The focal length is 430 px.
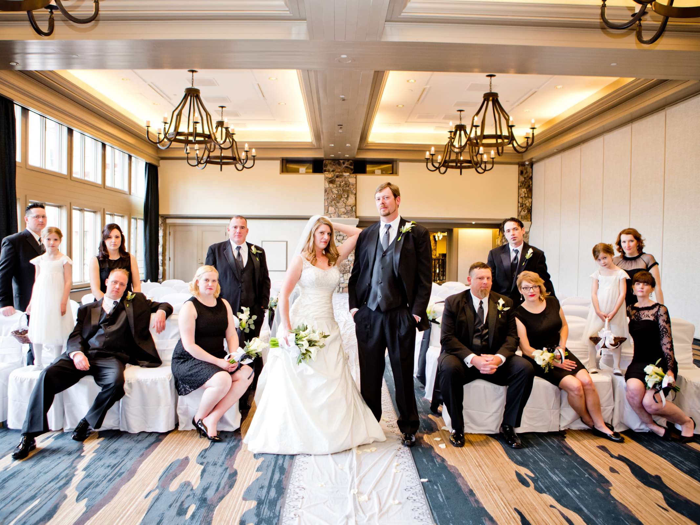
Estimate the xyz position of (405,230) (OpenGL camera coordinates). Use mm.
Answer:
(390, 225, -3064)

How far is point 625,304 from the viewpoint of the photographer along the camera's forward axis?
179 inches

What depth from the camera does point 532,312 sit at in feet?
11.6

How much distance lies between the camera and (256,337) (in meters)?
3.66

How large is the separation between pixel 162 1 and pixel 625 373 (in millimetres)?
5677

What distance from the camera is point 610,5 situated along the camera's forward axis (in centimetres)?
494

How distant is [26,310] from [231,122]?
8068 millimetres

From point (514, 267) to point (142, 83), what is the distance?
7553 mm

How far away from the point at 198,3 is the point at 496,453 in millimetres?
5175

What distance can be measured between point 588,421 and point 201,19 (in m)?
5.47

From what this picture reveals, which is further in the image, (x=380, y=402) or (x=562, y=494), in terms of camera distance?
(x=380, y=402)

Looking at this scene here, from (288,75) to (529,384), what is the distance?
6.64 metres

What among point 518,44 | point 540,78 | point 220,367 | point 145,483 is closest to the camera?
point 145,483

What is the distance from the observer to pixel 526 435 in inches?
130

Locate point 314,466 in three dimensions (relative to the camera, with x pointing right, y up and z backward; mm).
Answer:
(-224, -1280, -2722)

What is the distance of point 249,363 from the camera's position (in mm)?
3287

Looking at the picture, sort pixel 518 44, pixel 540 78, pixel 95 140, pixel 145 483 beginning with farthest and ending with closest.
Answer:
pixel 95 140, pixel 540 78, pixel 518 44, pixel 145 483

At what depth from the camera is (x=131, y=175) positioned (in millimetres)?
11225

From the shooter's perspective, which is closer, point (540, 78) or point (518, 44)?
point (518, 44)

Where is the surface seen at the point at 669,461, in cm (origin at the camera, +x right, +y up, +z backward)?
(210, -131, -291)

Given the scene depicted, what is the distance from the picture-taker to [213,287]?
3.17 m

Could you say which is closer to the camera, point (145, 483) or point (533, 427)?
point (145, 483)

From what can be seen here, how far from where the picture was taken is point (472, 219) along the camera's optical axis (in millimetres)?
12733
